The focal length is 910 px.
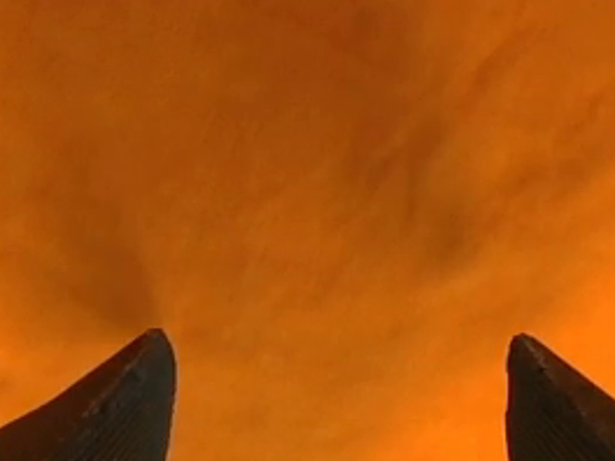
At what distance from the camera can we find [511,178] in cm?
16.4

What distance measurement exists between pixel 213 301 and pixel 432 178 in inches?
1.77

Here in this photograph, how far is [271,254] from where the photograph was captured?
161 mm

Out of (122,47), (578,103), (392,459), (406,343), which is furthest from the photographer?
(392,459)

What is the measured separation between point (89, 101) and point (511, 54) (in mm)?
68

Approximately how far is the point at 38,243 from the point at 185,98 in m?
0.035

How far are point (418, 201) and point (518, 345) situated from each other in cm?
3.4

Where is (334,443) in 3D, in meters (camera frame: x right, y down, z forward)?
(0.006, 0.046, 0.194)

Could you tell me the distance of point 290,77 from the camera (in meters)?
0.143

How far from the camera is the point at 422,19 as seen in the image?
0.465ft

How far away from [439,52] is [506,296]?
0.058 meters

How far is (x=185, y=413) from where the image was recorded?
0.179 meters

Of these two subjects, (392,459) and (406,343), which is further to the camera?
(392,459)

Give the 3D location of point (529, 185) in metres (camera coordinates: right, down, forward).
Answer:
(0.041, -0.008, 0.166)

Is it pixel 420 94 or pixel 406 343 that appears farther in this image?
pixel 406 343

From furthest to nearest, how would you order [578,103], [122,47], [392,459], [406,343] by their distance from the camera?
[392,459]
[406,343]
[578,103]
[122,47]

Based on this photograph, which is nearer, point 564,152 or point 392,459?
point 564,152

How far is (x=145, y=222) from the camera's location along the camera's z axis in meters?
0.152

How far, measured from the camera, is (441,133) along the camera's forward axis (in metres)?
0.155

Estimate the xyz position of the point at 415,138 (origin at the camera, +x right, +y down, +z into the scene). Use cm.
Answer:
(1.9, -1.6, 15.4)

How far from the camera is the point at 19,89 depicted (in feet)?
0.440

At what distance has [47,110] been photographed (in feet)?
0.450
